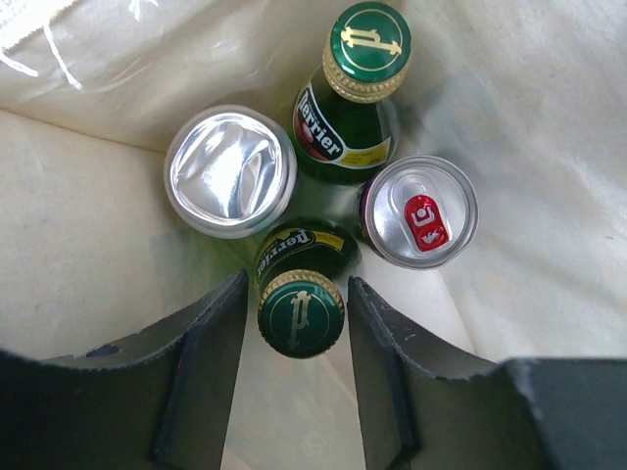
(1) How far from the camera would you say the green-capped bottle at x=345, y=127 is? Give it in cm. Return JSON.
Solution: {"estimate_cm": 16.7}
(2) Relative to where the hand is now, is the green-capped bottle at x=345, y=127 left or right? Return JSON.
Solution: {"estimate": "right"}
